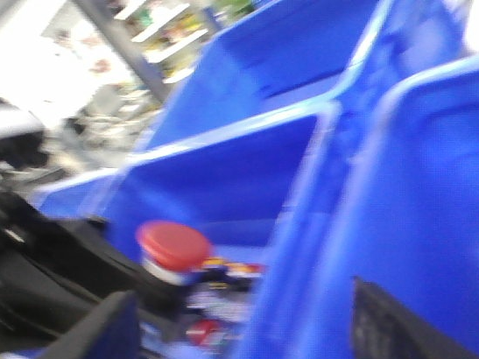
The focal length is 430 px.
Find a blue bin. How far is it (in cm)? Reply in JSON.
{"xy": [296, 52], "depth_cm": 75.9}
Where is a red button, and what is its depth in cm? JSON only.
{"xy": [176, 245], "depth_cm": 20.6}
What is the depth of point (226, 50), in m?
0.832
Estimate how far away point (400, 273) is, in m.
0.313
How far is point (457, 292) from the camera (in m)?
0.362
